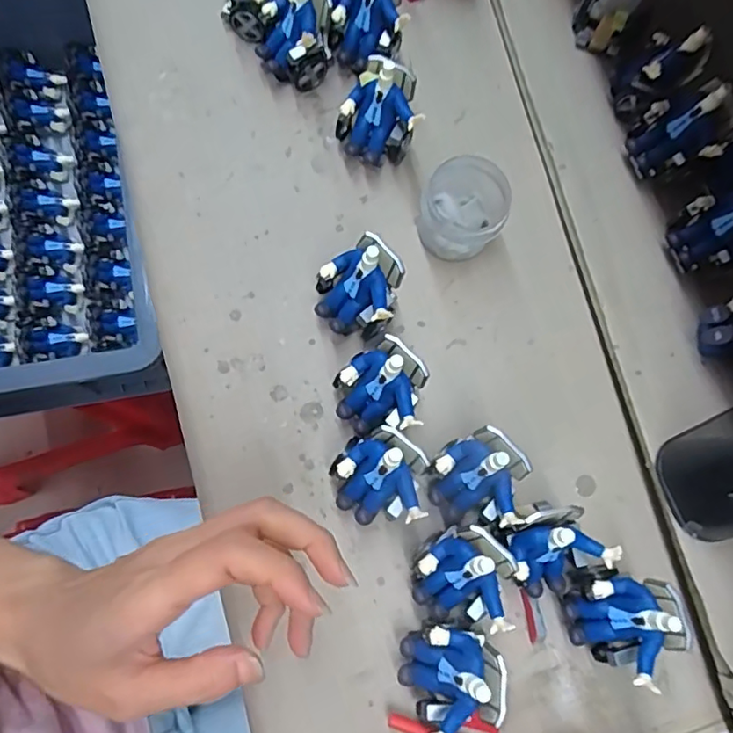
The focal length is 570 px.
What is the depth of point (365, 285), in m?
0.320
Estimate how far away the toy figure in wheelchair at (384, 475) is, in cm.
31.7
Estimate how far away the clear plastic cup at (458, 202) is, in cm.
36.7
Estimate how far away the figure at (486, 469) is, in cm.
32.2
